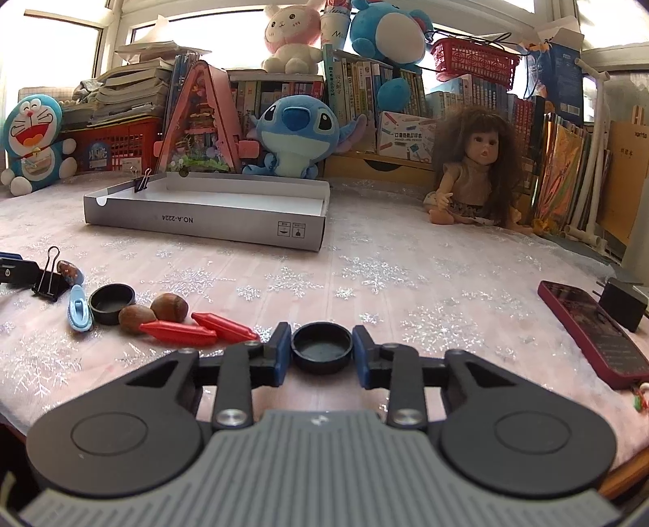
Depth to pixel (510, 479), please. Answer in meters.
Estimated at 0.033 meters.

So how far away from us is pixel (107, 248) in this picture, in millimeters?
That's 249 millimeters.

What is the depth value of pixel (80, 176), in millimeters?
Pixel (80, 176) sits about 536 millimeters away.

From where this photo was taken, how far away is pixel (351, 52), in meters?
I'd say 0.575 meters.

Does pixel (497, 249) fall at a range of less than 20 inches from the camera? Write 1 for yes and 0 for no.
1

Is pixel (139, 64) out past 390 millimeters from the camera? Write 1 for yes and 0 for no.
1

